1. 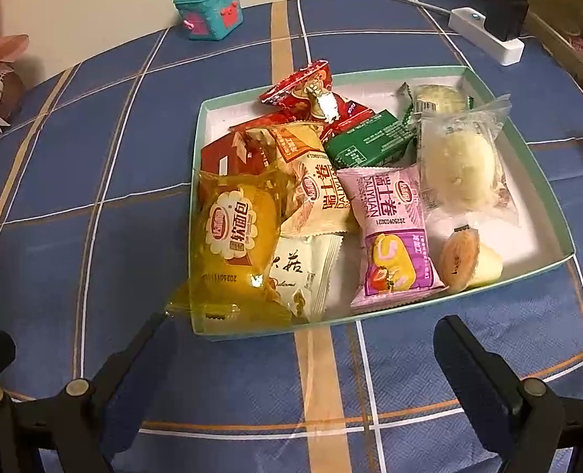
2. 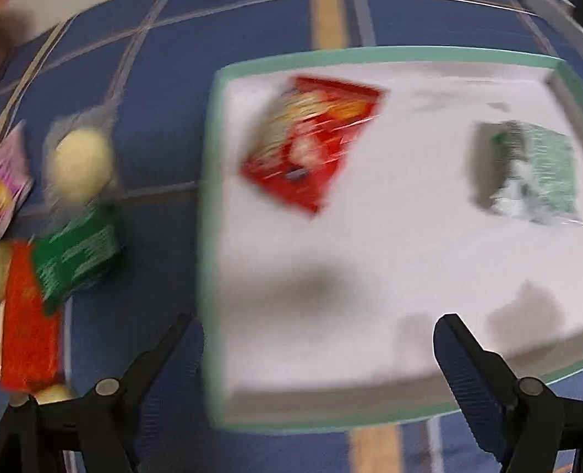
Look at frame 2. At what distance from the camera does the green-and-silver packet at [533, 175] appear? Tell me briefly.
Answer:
The green-and-silver packet at [533, 175] sits 15.8 cm from the camera.
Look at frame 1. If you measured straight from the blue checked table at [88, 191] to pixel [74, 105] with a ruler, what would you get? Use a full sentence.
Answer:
The direct distance between the blue checked table at [88, 191] and pixel [74, 105] works out to 22.2 cm.
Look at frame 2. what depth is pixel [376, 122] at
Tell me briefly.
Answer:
Pixel [376, 122] has a depth from the camera of 21.7 cm.
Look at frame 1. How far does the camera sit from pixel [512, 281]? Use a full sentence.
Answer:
The estimated depth of pixel [512, 281] from the camera is 19.4 cm.
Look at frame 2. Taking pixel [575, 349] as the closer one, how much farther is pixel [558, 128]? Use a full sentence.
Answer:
The distance from the camera to pixel [558, 128] exceeds that to pixel [575, 349] by 5.3 cm.
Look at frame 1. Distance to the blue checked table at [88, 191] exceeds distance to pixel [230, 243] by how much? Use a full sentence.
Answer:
Along the optical axis, the blue checked table at [88, 191] is offset behind pixel [230, 243] by 13.6 cm.
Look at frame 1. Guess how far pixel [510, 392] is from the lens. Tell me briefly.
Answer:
In camera coordinates, pixel [510, 392] has a depth of 6.2 cm.
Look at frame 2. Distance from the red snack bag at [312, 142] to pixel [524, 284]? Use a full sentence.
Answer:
The estimated distance from the red snack bag at [312, 142] to pixel [524, 284] is 14.9 cm.
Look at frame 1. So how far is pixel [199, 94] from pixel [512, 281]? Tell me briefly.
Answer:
The distance of pixel [199, 94] from pixel [512, 281] is about 37.2 cm.
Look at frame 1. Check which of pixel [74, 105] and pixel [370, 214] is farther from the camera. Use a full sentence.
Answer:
Of the two, pixel [74, 105] and pixel [370, 214], the farther is pixel [74, 105].
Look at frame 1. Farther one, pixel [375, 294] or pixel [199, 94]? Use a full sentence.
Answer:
When pixel [375, 294] and pixel [199, 94] are compared by camera distance, the farther is pixel [199, 94].
